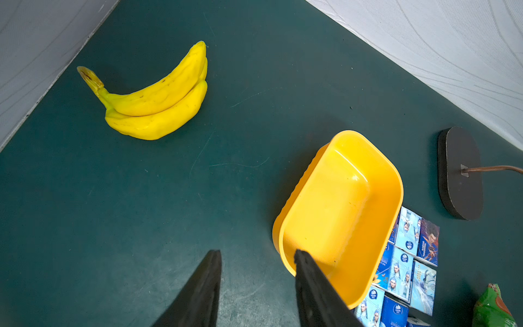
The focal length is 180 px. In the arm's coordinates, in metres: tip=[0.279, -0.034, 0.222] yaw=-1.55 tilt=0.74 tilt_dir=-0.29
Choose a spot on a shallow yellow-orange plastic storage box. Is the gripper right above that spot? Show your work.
Shallow yellow-orange plastic storage box: at (336, 218)
Going straight down, the gripper lands at: (223, 224)
Error right in the picture ≈ 0.207 m
Error up in the picture ≈ 0.004 m
Picture right, in the arm's axes = (cos(yaw), sin(yaw)) = (cos(-1.55), sin(-1.55)) = (0.021, -1.000)
Picture up, in the arm's axes = (-sin(yaw), cos(yaw)) = (1.000, 0.021)
Move = error right · picture right + error up · picture up = 0.207 · (0.021, -1.000) + 0.004 · (1.000, 0.021) = (0.008, -0.207) m
Target = tip + move = (0.279, -0.034) + (0.008, -0.207) = (0.287, -0.241) m
Distance to move = √(0.008² + (-0.207)²) = 0.207 m
Lined up (within 0.02 m)? 0.207 ≥ 0.02, so no
